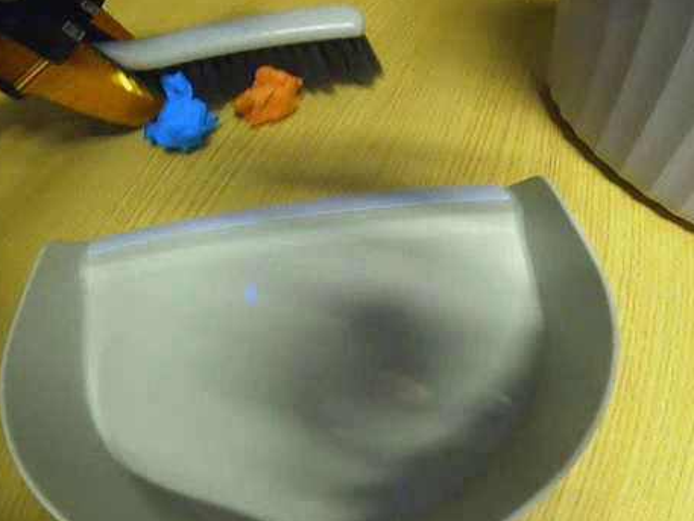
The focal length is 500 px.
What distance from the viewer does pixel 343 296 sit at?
170 millimetres

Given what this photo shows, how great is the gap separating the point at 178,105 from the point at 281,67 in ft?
0.196

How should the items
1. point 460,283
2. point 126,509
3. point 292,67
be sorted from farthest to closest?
point 292,67
point 460,283
point 126,509

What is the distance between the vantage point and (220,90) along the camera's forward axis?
25.2cm

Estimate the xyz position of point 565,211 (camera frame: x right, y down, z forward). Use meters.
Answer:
(0.073, -0.021, 0.153)

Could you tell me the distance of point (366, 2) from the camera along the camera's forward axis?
336 millimetres

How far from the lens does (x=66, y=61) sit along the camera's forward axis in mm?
199

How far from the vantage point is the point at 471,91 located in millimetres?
255

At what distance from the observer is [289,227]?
178mm

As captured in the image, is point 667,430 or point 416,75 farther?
point 416,75

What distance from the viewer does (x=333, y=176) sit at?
222 mm

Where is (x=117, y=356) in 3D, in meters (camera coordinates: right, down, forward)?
(-0.085, 0.038, 0.163)

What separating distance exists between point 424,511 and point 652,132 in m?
0.192

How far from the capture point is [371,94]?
0.257m

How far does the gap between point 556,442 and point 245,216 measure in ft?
0.447

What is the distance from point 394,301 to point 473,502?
80mm

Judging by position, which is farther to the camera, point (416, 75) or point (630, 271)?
point (416, 75)

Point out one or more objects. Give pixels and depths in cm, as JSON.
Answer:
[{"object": "broom", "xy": [248, 47], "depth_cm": 22.8}, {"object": "blue wad", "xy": [182, 119], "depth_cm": 23.2}]
